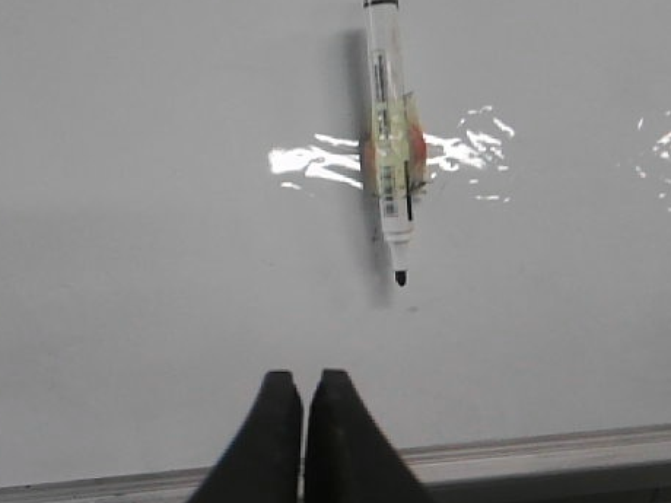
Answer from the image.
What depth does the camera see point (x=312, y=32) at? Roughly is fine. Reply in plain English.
That's 333 millimeters.

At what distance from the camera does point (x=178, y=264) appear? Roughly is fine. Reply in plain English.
It's 334 millimeters away.

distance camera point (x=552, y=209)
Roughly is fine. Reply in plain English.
357 millimeters or so.

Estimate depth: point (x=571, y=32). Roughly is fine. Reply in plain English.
Maybe 351 millimeters.

